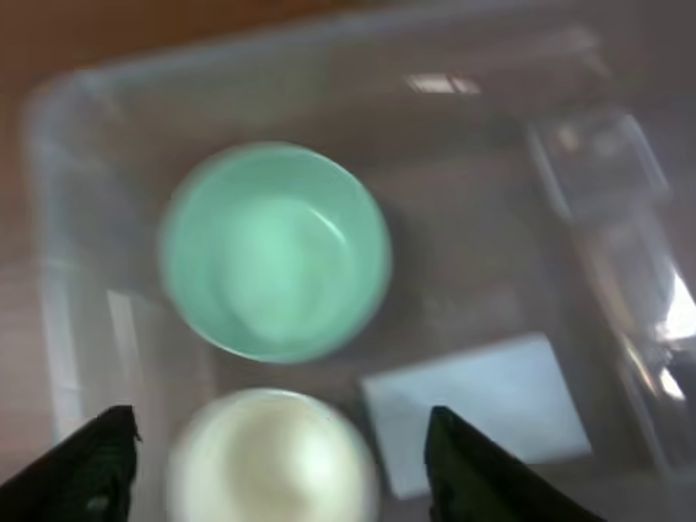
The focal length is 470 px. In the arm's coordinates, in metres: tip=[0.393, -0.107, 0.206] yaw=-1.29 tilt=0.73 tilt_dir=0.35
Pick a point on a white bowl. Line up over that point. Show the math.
White bowl: at (271, 463)
Going straight down, the gripper lands at: (296, 411)
Gap right in the picture ≈ -0.011 m
Gap up in the picture ≈ -0.022 m
Picture right, in the arm's axes = (cos(yaw), sin(yaw)) = (cos(-1.29), sin(-1.29)) = (0.277, -0.961)
Picture up, in the arm's axes = (-sin(yaw), cos(yaw)) = (0.961, 0.277)
Move = gap right × picture right + gap up × picture up = -0.011 × (0.277, -0.961) + (-0.022) × (0.961, 0.277) = (-0.024, 0.004) m
Goal = tip + move = (0.393, -0.107) + (-0.024, 0.004) = (0.369, -0.103) m
Distance to move = √((-0.024)² + 0.004²) = 0.024 m
Lined up before the move (within 0.02 m)? 0.024 ≥ 0.02, so no
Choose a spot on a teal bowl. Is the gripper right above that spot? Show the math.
Teal bowl: at (277, 260)
Going straight down, the gripper lands at: (296, 411)
Gap right in the picture ≈ -0.015 m
Gap up in the picture ≈ 0.089 m
Picture right, in the arm's axes = (cos(yaw), sin(yaw)) = (cos(-1.29), sin(-1.29)) = (0.277, -0.961)
Picture up, in the arm's axes = (-sin(yaw), cos(yaw)) = (0.961, 0.277)
Move = gap right × picture right + gap up × picture up = -0.015 × (0.277, -0.961) + 0.089 × (0.961, 0.277) = (0.081, 0.039) m
Goal = tip + move = (0.393, -0.107) + (0.081, 0.039) = (0.474, -0.068) m
Distance to move = √(0.081² + 0.039²) = 0.090 m
Lined up (within 0.02 m)? 0.090 ≥ 0.02, so no
